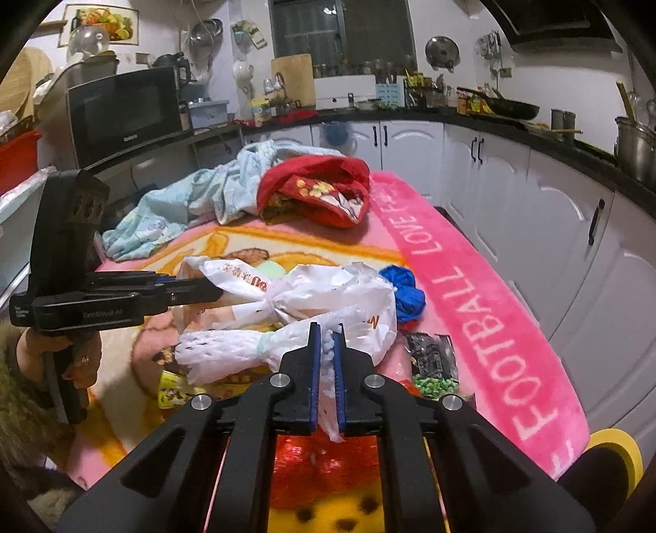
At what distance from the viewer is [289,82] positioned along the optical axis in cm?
154.8

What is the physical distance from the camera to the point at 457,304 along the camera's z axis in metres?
0.264

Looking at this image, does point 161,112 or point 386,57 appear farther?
point 386,57

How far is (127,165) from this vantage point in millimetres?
542

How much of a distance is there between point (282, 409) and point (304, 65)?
2.166 m

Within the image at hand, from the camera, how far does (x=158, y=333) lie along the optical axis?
0.267 m

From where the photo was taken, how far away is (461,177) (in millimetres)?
1209

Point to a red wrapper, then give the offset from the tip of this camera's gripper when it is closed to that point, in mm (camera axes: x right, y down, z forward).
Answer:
(323, 463), offset (-3, 80, -11)

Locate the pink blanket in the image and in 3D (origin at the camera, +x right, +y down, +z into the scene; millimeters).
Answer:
(471, 295), at (178, 33, 271)

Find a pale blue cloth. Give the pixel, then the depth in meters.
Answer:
(184,209), 0.499 meters

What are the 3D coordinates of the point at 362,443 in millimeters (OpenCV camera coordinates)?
(22, 107, 127)

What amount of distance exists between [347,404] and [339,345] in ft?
0.110

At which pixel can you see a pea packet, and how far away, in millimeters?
[434,369], 184 millimeters

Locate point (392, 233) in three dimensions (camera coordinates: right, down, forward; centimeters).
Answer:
(11.1, -5.9, 40.6)

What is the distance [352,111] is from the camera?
1.420 m

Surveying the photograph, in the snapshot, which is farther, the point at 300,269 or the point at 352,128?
the point at 352,128

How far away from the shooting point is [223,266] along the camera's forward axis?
0.175 m

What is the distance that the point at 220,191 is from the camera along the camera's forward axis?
489mm

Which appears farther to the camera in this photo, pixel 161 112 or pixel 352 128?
pixel 352 128

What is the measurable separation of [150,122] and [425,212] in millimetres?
816

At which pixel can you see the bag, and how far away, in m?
(328,291), 0.156 m

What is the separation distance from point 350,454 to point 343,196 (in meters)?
0.359

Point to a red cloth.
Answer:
[320, 192]
